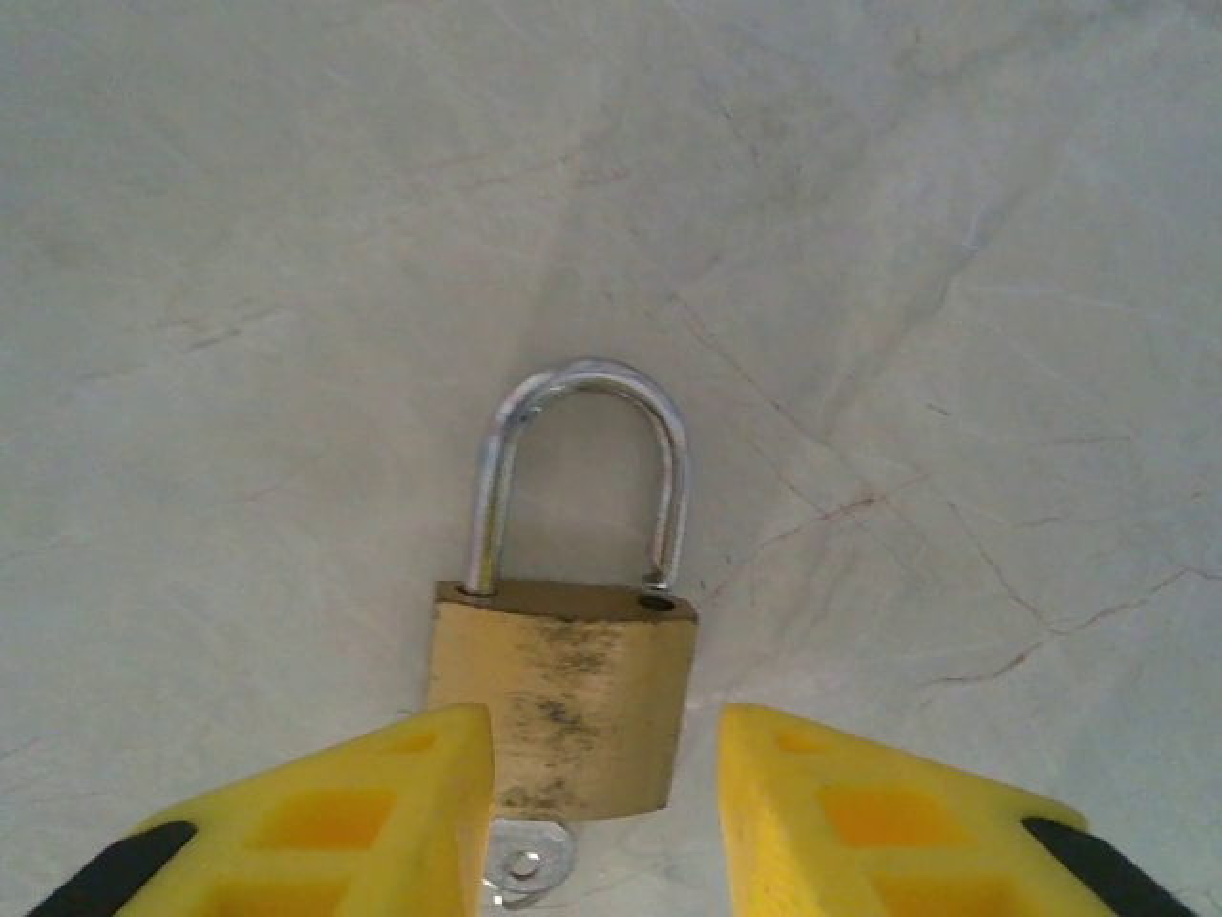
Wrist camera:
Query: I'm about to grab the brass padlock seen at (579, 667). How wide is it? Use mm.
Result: 42 millimetres
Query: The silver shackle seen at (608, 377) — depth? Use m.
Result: 0.140 metres
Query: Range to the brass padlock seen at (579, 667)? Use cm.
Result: 12.9 centimetres
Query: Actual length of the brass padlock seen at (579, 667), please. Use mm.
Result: 83 millimetres
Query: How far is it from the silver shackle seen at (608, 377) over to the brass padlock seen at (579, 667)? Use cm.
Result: 5.2 centimetres
